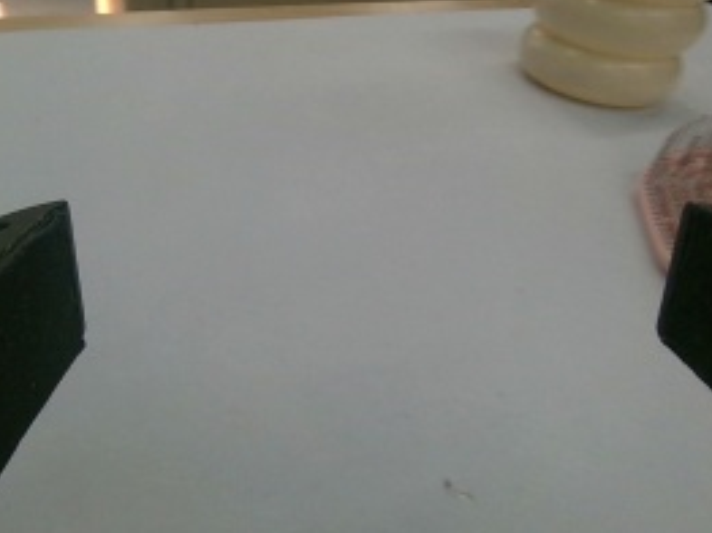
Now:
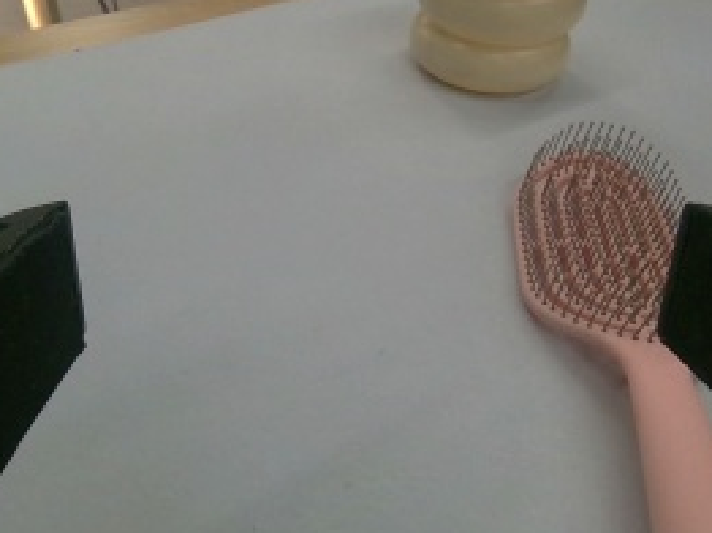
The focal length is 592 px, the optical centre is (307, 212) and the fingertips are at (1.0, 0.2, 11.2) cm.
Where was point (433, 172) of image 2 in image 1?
[552, 158]
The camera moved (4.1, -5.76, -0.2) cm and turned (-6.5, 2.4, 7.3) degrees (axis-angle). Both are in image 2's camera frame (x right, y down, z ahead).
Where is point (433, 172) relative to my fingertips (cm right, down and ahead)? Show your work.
In image 1: (552, 158)
Lens distortion: small
Without the rotation = (552, 158) rotated by (6.5, -2.4, -7.3) degrees = (515, 61)
Shift in y = 61 - 172 = -111 px
Pixels from centre = 61 - 212 = -151 px
Depth = (focal length · move down - pixels from centre · move ahead) / shift = (592 · (-5.76) - (-151) · (-0.2)) / (-111) = (-3409.92 - 30.2) / (-111) = -3440.12 / (-111) = 31.0 cm
Right of the camera = (x - centre x) · depth / focal length = (433 - 307) · 31.0 / 592 = 6.6 cm
Down from the camera = (y - centre y) · depth / focal length = (172 - 212) · 31.0 / 592 = -2.1 cm
From the fingertips = (right, down, depth) - fingertips = (6.6, -2.1, 31.0) - (1.0, 0.2, 11.2) = (5.6, -2.3, 19.8) cm
Between the fingers? no
